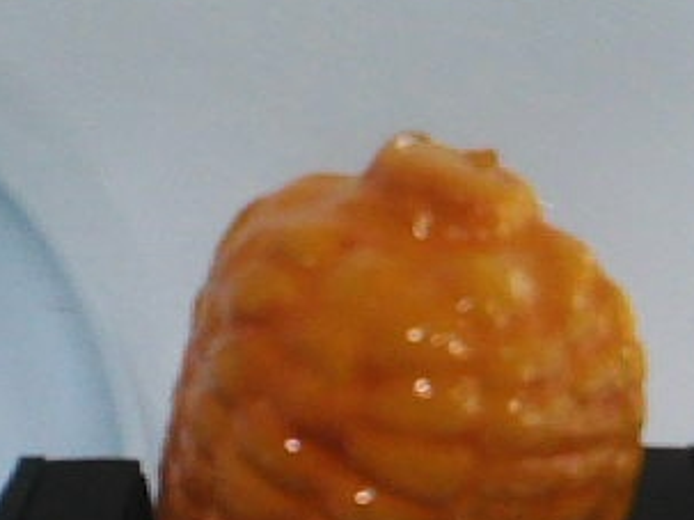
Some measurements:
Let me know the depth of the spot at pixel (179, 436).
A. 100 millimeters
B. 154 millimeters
A.
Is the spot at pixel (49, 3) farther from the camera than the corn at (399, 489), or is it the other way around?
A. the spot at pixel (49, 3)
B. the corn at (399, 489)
A.
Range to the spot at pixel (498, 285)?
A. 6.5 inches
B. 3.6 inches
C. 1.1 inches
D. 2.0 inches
B.
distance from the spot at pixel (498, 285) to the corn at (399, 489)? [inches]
0.7 inches.
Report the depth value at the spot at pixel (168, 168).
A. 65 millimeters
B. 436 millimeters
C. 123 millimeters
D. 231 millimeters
D.
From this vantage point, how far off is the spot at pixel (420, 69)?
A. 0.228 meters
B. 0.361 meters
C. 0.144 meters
A.
